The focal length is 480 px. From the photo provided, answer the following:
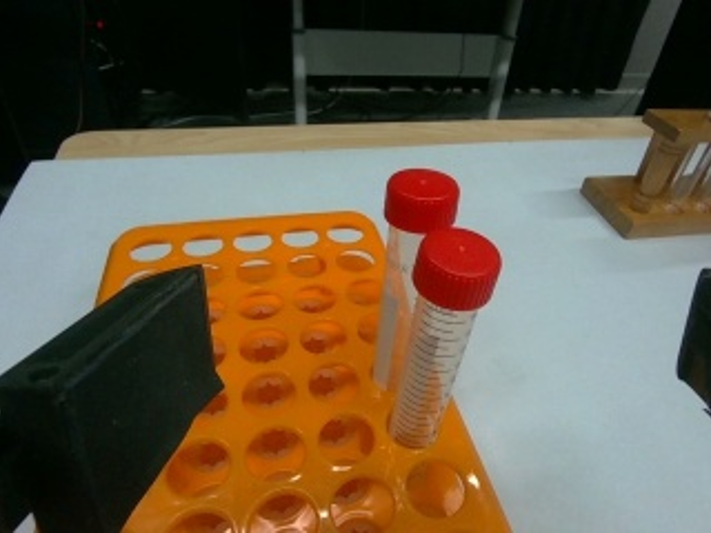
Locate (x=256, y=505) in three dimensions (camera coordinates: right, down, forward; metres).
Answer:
(-0.028, 0.068, 0.139)

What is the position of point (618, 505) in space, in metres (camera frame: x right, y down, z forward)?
(0.108, 0.099, 0.188)

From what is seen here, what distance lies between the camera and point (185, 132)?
1.570 ft

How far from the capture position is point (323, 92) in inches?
86.09

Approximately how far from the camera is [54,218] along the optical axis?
12.81 inches

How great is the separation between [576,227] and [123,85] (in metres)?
1.80

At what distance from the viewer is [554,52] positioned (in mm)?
2266

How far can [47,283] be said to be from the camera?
0.914 ft

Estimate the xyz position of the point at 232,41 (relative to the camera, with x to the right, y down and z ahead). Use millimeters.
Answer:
(-378, -699, 1532)

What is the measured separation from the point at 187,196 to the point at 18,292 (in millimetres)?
119

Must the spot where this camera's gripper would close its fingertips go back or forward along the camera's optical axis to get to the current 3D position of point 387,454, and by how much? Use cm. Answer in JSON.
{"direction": "forward", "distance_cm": 4.0}

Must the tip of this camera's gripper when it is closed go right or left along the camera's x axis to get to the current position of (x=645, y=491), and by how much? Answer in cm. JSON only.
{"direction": "right", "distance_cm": 10.3}

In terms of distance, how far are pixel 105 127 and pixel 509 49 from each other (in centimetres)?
135.5

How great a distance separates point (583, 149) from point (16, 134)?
132.9 cm

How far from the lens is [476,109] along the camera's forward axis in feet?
7.07

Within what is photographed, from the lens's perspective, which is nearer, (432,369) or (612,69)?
(432,369)

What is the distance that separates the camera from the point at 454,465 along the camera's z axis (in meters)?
0.15

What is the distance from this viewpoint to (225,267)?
8.73 inches

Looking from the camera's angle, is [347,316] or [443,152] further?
[443,152]

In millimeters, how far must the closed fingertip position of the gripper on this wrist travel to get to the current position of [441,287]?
3

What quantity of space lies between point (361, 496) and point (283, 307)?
0.08 meters

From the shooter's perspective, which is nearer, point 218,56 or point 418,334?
point 418,334

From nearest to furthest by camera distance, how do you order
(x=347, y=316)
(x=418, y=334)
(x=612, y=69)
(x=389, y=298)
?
(x=418, y=334)
(x=389, y=298)
(x=347, y=316)
(x=612, y=69)

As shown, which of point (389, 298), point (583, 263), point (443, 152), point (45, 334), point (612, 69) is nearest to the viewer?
point (389, 298)

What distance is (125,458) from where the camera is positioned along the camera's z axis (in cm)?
6.9

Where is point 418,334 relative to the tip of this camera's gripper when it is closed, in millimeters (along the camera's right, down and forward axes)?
(-3, 10, 15)

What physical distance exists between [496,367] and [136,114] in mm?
1927
